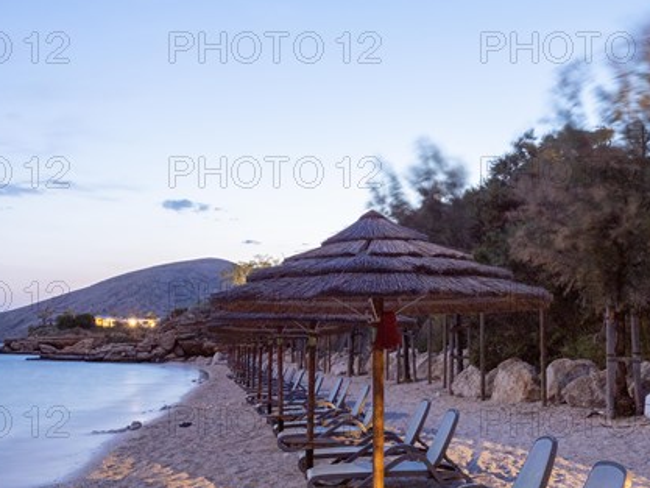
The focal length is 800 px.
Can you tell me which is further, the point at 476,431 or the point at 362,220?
the point at 476,431

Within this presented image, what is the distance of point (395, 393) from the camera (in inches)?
811

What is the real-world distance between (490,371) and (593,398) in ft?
14.4

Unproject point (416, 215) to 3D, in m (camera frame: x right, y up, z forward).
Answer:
(3.75, 1.14, 32.66)

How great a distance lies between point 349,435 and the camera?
417 inches

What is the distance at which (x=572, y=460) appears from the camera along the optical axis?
965 cm

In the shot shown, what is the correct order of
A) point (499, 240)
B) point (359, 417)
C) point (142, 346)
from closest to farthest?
point (359, 417) → point (499, 240) → point (142, 346)

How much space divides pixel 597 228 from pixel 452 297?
784 cm

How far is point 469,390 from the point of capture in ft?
58.3

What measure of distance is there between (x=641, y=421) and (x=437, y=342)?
1456cm

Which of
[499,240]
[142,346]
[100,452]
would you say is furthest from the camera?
[142,346]

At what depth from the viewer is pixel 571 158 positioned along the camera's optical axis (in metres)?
13.3

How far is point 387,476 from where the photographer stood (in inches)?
318

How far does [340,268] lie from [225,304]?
140 centimetres

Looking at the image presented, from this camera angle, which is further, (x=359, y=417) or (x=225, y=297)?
(x=359, y=417)

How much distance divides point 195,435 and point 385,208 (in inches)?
867

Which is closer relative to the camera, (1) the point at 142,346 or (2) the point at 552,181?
(2) the point at 552,181

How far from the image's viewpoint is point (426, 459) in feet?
26.4

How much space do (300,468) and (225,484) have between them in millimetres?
884

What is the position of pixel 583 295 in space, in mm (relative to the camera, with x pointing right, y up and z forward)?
(4413, -879, 13668)

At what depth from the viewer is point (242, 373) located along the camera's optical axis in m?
27.7

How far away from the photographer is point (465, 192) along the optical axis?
101 feet

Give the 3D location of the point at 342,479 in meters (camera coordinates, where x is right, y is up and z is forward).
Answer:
(0.17, -2.30, 7.78)
